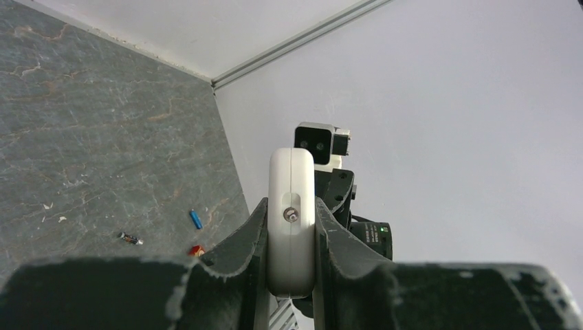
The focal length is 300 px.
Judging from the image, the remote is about five centimetres long.
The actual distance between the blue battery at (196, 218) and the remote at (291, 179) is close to sixty centimetres.
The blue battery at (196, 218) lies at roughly sixty-five centimetres from the camera.
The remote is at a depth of eleven centimetres.
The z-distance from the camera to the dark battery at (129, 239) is forty-nine centimetres.
